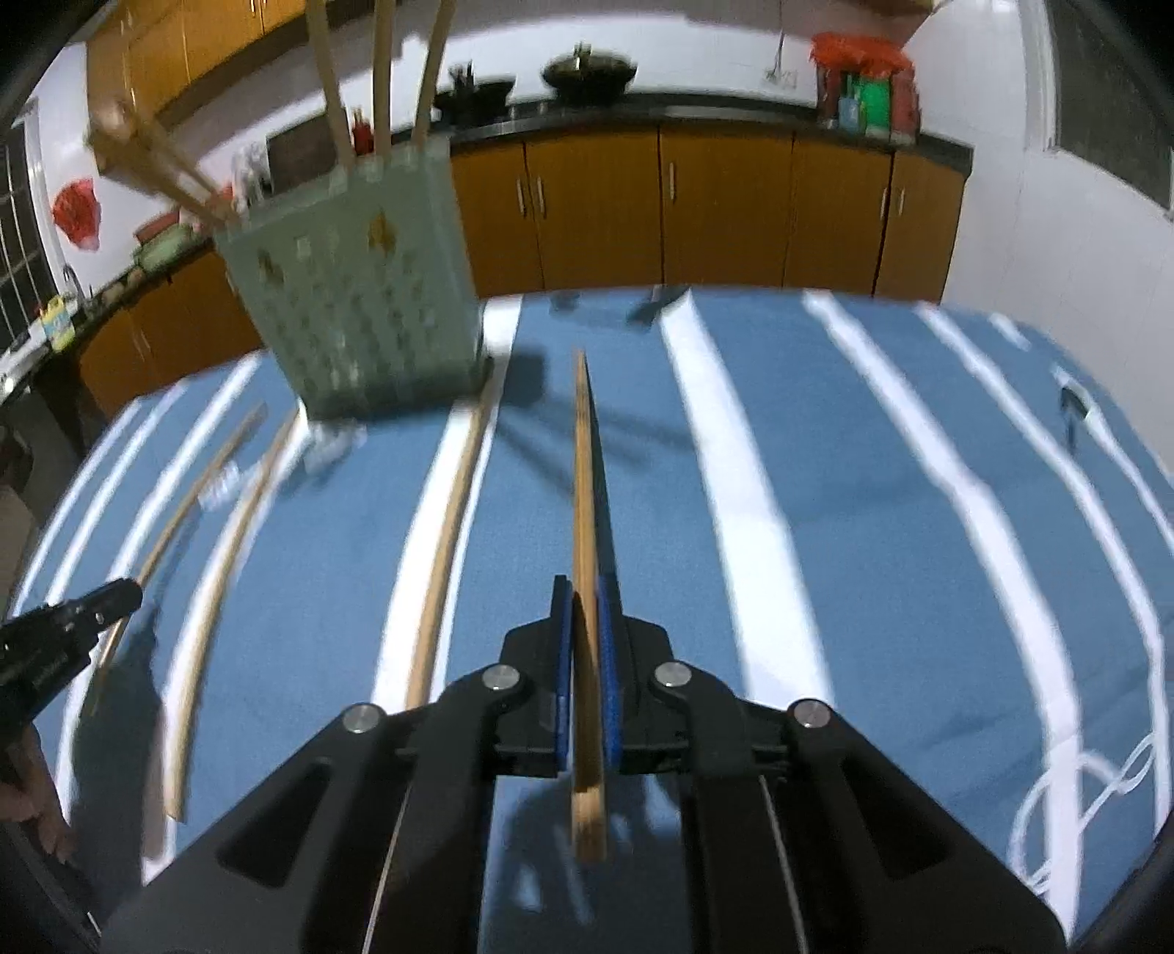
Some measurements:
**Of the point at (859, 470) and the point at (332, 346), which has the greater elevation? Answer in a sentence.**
It's the point at (332, 346).

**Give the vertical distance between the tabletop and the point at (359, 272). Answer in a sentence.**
It's 9.2 cm up.

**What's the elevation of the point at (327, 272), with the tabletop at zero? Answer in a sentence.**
It's 9.7 cm up.

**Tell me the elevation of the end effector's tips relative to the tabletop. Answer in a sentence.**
I'd estimate 3.0 cm.

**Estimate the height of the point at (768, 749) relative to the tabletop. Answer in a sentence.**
Its height is 7.3 cm.

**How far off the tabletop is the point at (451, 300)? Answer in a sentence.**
It's 6.4 cm up.

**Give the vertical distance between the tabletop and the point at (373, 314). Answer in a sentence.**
Its height is 6.6 cm.

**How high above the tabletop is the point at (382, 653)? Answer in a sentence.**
Its height is 0.0 cm.

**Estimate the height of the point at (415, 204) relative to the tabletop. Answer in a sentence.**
It's 12.0 cm up.

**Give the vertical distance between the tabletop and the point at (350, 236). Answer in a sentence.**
It's 11.3 cm up.

